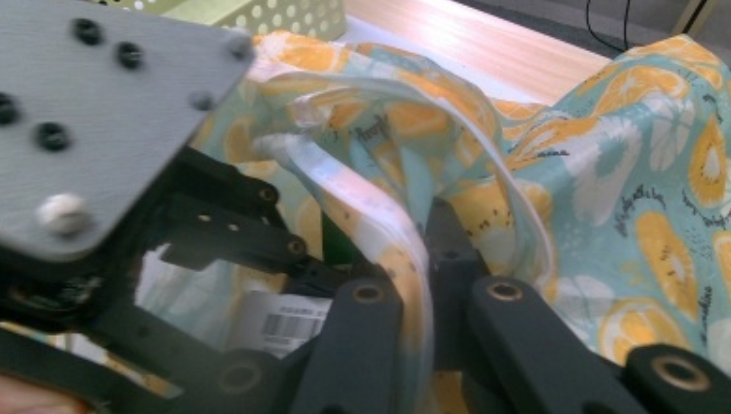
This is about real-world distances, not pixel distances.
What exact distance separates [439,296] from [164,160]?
0.06m

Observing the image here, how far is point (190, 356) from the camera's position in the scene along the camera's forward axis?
0.11 meters

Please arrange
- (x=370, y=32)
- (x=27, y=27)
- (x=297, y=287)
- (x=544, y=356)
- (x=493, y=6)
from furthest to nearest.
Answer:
(x=493, y=6), (x=370, y=32), (x=297, y=287), (x=27, y=27), (x=544, y=356)

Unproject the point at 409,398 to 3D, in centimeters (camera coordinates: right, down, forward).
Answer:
(0.8, 3.5, 7.4)

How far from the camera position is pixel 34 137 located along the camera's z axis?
0.07 meters

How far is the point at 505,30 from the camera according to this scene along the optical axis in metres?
0.39

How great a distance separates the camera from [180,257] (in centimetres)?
15.0

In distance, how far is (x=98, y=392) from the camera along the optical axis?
9.9cm

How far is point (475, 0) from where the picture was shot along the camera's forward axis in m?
1.50

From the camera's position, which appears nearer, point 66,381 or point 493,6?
point 66,381

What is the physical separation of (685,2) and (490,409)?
1692 mm

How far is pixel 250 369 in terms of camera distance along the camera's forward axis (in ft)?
0.19

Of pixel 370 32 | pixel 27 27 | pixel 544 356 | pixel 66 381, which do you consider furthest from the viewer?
pixel 370 32

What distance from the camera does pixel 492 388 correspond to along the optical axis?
0.212 ft

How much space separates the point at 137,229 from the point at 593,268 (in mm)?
157

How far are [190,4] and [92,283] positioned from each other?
44.1 cm

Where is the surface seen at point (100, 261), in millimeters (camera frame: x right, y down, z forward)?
(-66, 13, 102)

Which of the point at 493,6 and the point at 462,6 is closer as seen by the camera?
the point at 462,6

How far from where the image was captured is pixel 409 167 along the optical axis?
12.1cm

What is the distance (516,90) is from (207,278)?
279 mm

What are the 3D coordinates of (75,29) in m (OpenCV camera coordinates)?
(-0.056, -0.035, 0.079)

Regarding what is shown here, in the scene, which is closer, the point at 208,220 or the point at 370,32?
the point at 208,220

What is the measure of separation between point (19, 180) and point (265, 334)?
9.1 cm
